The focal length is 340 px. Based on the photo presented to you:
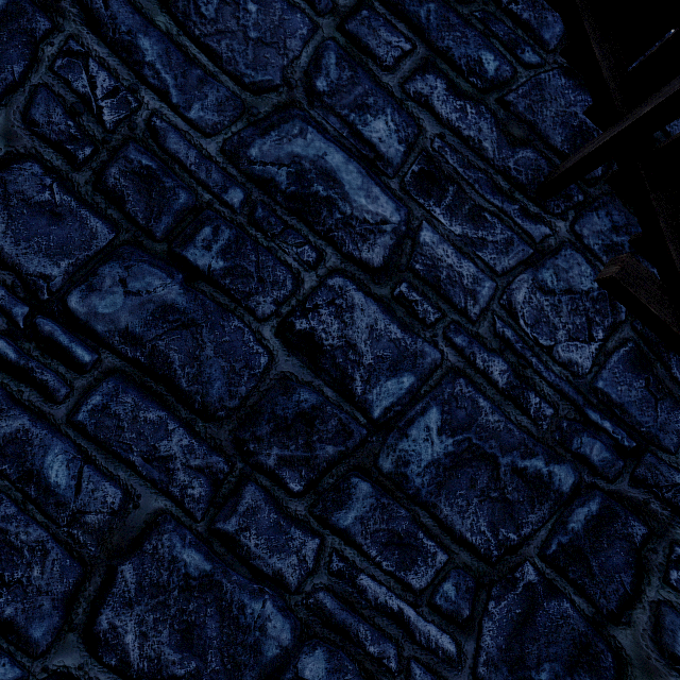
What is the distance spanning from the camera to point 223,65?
206 cm

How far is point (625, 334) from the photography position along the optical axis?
2248 mm

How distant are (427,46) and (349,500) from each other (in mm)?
2908

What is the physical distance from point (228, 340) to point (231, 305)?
0.21 m

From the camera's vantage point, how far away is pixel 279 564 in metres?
1.98

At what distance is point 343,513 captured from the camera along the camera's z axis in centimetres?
203

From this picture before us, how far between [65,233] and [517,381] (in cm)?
285

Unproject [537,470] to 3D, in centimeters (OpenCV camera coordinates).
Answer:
(125, 82, 215)

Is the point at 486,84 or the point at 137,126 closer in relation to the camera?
the point at 137,126

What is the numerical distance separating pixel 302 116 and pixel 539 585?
129 inches

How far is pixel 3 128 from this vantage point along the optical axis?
6.34 feet

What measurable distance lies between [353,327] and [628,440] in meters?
1.95

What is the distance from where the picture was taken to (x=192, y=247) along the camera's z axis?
201 centimetres

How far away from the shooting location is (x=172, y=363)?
1970mm

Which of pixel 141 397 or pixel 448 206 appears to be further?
pixel 448 206

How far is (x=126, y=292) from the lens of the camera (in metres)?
1.96

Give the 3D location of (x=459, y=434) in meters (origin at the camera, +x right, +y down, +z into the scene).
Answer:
(0.74, 0.58, 2.12)

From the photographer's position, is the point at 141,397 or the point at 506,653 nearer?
the point at 141,397

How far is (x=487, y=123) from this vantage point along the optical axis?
87.1 inches

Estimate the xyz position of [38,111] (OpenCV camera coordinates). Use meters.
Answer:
(-1.73, -1.32, 1.95)

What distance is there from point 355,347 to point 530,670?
2.20 meters
